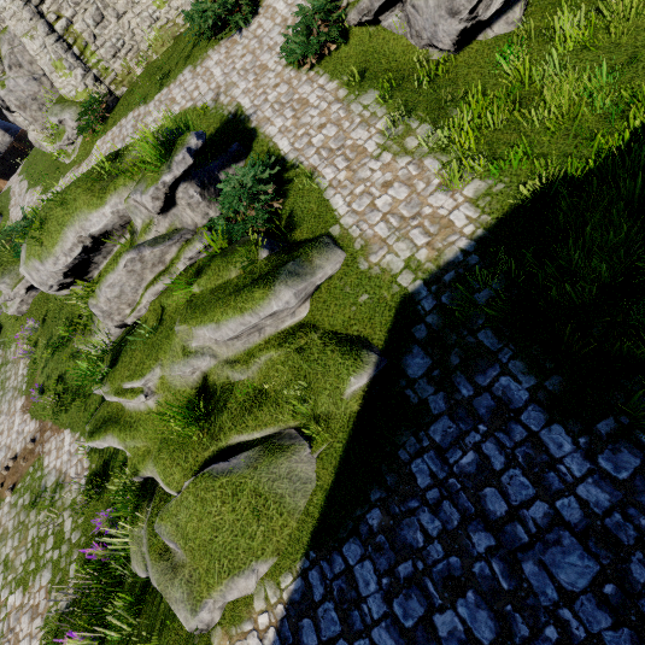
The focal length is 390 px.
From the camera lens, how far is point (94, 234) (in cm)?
1070

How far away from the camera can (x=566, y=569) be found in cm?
371

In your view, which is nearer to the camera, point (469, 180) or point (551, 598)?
point (551, 598)

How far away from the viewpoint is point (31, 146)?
30778mm

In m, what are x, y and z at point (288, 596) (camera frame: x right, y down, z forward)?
(-0.42, 3.54, 5.08)

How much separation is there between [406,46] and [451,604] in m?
10.4

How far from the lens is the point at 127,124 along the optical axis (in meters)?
14.3

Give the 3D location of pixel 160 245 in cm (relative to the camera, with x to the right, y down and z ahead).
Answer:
(-358, -173, 884)

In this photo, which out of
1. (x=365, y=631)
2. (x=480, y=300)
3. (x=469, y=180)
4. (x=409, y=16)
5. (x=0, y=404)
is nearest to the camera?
(x=365, y=631)

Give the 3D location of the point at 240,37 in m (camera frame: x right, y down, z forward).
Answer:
(-2.62, -9.25, 12.58)

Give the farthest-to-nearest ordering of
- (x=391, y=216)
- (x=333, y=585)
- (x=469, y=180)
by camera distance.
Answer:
(x=391, y=216) → (x=469, y=180) → (x=333, y=585)

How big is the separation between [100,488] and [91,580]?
7.23ft

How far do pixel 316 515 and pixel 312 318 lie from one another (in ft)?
10.1

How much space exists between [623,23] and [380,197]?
16.1 feet

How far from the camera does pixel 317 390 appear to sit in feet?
19.9

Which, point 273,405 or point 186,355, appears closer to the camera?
point 273,405

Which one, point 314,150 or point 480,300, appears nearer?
point 480,300

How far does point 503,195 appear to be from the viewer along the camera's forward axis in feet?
19.2

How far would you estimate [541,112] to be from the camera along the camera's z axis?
6.06 m

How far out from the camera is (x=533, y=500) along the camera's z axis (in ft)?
13.4

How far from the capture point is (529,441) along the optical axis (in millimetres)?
4346

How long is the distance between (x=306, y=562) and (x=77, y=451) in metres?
10.2

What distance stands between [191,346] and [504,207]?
5.81 m
